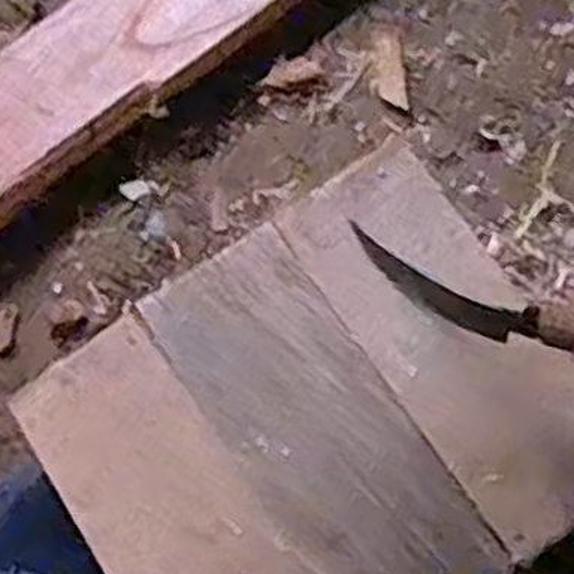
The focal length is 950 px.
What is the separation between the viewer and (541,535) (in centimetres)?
50.6

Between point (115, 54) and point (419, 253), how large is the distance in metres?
0.263

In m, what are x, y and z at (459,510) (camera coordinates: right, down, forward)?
(0.092, 0.118, 0.511)

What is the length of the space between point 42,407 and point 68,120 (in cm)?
20.7

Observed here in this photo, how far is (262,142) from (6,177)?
17.5 centimetres

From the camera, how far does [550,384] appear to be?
512mm

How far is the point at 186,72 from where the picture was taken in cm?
64.9

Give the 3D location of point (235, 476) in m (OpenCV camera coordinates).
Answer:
(-0.028, 0.103, 0.533)

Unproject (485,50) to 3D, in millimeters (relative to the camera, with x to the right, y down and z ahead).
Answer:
(143, -171, 668)

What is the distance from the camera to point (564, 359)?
51.2 cm

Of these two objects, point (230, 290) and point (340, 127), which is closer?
point (230, 290)

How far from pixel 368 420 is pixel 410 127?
0.239 meters

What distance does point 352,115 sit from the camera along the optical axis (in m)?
0.670

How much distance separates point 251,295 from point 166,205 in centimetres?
15.5

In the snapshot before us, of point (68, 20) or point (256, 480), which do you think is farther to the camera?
point (68, 20)

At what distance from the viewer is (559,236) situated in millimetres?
644

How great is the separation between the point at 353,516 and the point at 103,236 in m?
0.272

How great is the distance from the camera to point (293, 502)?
524mm

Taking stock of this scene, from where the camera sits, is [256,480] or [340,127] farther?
[340,127]

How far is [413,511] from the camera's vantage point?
513 mm

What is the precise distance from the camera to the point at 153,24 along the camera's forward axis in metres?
0.648
